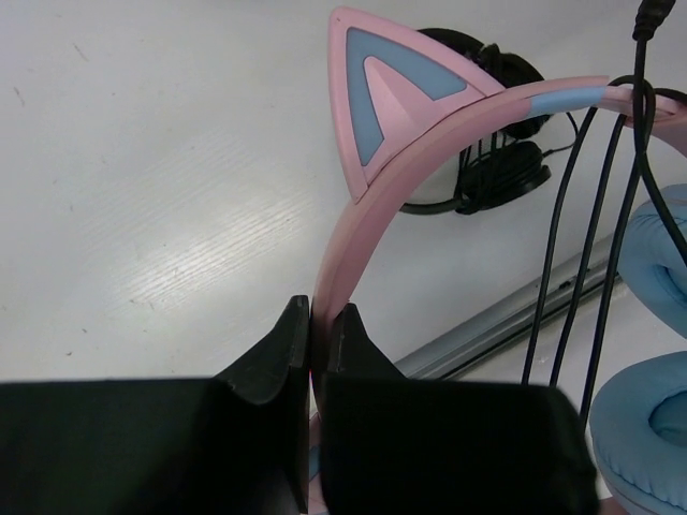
| camera-to-point at (126, 498) distance (cm) | 2.9 |
| viewer distance to the point at (481, 298) (cm) | 39.6 |
| range to the point at (509, 178) (cm) | 33.4 |
| d(the point at (349, 482), the point at (481, 298)) (cm) | 38.8 |
| range the point at (101, 311) to the point at (642, 319) (cm) | 50.7 |
| nearer of the point at (101, 311) and the point at (349, 482) | point at (349, 482) |
| measured depth of the point at (642, 319) (cm) | 40.3 |
